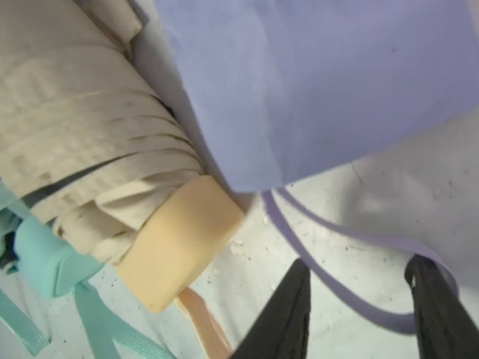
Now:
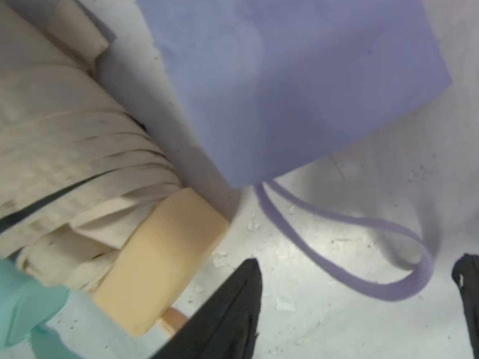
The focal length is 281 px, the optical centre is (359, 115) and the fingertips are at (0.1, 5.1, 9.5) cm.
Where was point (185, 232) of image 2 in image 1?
[200, 220]
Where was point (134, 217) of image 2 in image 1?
[151, 202]
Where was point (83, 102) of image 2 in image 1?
[113, 83]
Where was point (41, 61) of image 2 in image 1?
[79, 41]
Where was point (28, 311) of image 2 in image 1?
[68, 270]
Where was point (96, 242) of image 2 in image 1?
[117, 221]
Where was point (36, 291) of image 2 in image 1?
[73, 255]
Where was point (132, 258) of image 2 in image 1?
[149, 240]
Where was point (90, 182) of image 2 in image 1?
[113, 163]
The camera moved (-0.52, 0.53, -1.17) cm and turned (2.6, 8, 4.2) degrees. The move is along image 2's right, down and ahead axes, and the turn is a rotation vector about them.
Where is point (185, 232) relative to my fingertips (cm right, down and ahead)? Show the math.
Match in image 1: (200, 220)
Lens distortion: small
Without the rotation = (200, 220) rotated by (-2.6, -8, -4.2) degrees = (149, 260)
Disparity in x = 149 - 185 = -36 px
Pixels from centre = 149 - 359 = -210 px
Depth = (focal length × move right - pixels from centre × move ahead) / disparity = (281 × (-0.52) - (-210) × (-1.17)) / (-36) = (-146.12 - 245.7) / (-36) = -391.82 / (-36) = 10.9 cm
Right of the camera ≈ -6.8 cm
Down from the camera ≈ 4.2 cm
From the fingertips = (right, down, depth) - fingertips = (-6.8, 4.2, 10.9) - (0.1, 5.1, 9.5) = (-6.9, -0.9, 1.4) cm
Between the fingers? no
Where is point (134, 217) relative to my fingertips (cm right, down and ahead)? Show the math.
Match in image 1: (151, 202)
Lens distortion: small
Without the rotation = (151, 202) rotated by (-2.6, -8, -4.2) degrees = (87, 247)
Disparity in x = 87 - 134 = -47 px
Pixels from centre = 87 - 359 = -272 px
Depth = (focal length × move right - pixels from centre × move ahead) / disparity = (281 × (-0.52) - (-272) × (-1.17)) / (-47) = (-146.12 - 318.24) / (-47) = -464.36 / (-47) = 9.9 cm
Right of the camera ≈ -7.9 cm
Down from the camera ≈ 3.4 cm
From the fingertips = (right, down, depth) - fingertips = (-7.9, 3.4, 9.9) - (0.1, 5.1, 9.5) = (-8.0, -1.7, 0.4) cm
Between the fingers? no
